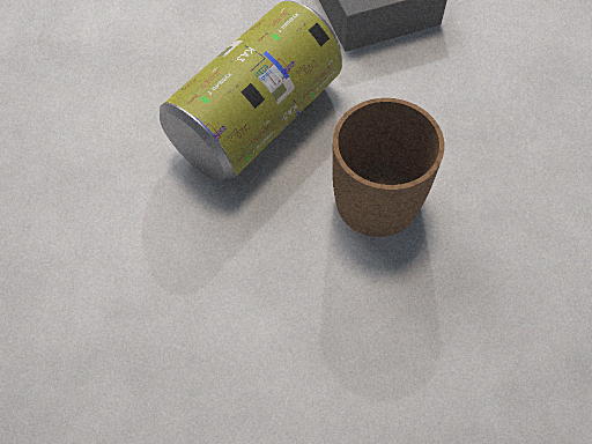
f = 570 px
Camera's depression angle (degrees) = 63
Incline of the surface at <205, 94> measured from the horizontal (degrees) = 2
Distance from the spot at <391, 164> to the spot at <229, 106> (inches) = 5
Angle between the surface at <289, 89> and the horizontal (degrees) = 60
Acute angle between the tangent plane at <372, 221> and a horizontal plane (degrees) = 86
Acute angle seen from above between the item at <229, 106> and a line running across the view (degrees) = 50
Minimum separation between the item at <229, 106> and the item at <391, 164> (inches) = 2
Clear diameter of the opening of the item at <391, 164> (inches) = 2
